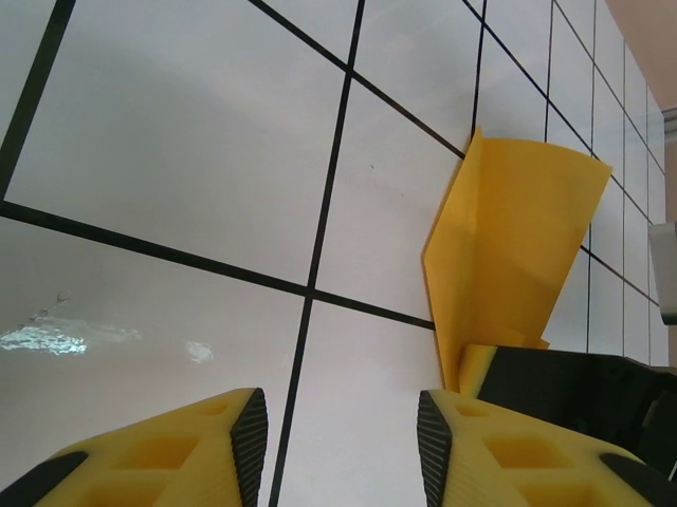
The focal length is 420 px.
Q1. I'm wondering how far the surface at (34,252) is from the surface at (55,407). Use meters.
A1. Approximately 0.040 m.

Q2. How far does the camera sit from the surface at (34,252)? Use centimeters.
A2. Approximately 10.5 cm.

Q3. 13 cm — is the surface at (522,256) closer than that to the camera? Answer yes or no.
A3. No.

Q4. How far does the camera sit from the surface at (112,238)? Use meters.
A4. Approximately 0.117 m.

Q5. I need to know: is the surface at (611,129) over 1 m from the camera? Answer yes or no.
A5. No.

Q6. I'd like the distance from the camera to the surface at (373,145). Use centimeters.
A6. Approximately 19.2 cm.

